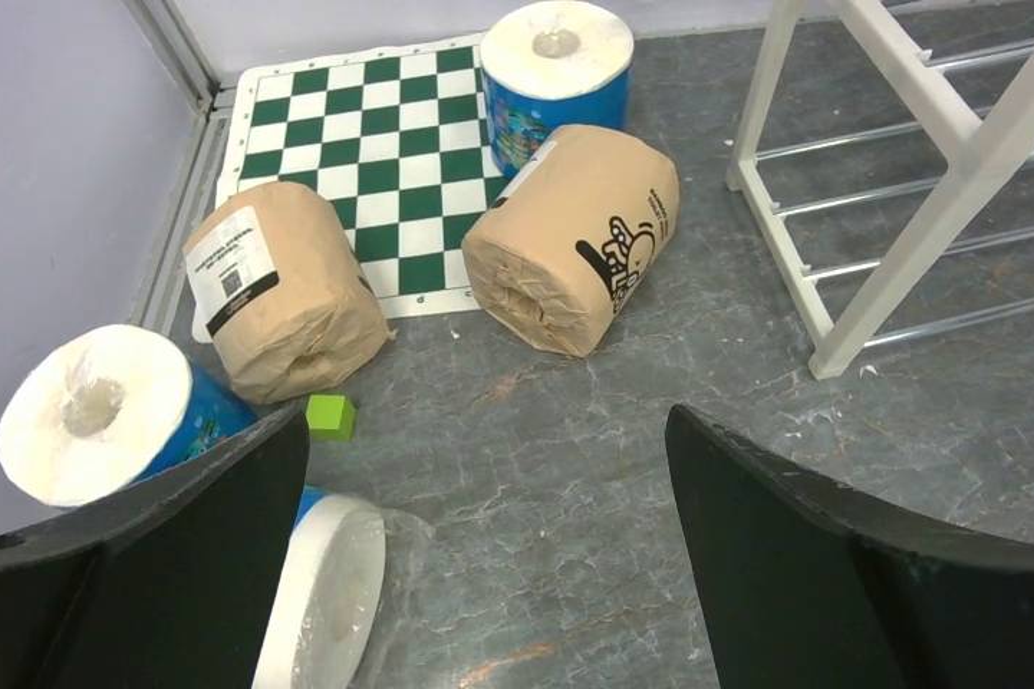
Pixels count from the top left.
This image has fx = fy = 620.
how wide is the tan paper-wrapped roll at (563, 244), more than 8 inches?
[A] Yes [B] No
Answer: B
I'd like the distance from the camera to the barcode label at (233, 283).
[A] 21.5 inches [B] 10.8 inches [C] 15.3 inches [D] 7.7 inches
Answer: C
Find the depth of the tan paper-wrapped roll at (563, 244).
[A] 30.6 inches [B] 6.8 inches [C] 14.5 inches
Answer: C
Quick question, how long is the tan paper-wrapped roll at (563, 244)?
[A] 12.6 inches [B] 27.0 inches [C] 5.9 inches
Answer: C
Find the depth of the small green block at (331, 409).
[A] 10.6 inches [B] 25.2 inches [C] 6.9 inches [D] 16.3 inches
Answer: D
